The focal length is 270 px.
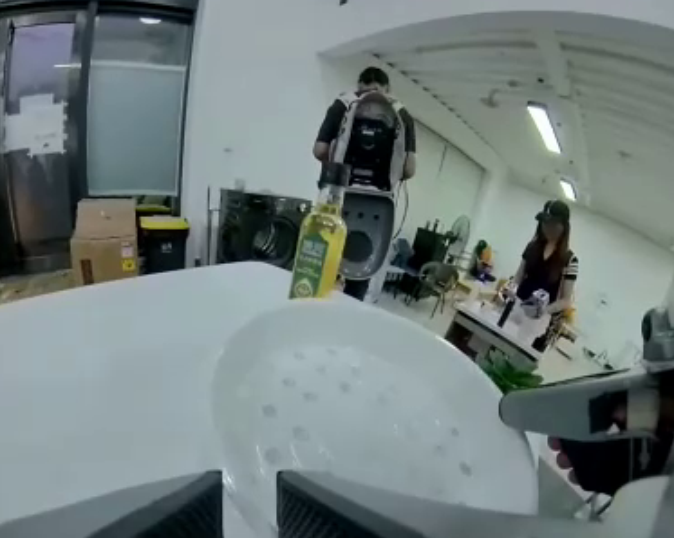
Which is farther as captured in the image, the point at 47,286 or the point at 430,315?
the point at 430,315

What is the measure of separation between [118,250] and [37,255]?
1.232 metres

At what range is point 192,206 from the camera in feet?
7.549

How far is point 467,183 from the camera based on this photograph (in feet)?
17.294

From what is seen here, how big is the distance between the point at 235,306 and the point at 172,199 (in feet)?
8.695

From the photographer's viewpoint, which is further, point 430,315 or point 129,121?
point 430,315

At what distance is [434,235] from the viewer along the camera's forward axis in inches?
165.73

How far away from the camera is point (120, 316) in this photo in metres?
0.269

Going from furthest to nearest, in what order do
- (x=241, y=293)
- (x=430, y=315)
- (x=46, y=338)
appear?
(x=430, y=315)
(x=241, y=293)
(x=46, y=338)

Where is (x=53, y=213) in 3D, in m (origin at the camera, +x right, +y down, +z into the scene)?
(-2.404, -0.691, 1.643)

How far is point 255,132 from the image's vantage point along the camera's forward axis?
8.184 feet

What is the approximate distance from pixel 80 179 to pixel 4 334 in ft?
8.357

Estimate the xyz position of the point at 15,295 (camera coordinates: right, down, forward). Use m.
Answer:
(-2.372, 0.016, 1.163)

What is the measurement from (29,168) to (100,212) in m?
0.870

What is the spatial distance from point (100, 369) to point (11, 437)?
0.105 m

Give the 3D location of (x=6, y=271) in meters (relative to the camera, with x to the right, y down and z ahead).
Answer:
(-2.932, -0.225, 1.374)

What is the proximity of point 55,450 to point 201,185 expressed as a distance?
2.595 metres

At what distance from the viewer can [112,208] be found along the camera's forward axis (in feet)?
5.747

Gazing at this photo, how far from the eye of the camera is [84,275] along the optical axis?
1365mm

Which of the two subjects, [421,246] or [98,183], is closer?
[98,183]

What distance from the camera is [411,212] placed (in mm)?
4474

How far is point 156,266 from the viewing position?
1.932 meters

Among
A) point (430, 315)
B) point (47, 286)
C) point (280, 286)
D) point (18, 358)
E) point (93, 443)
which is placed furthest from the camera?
point (430, 315)
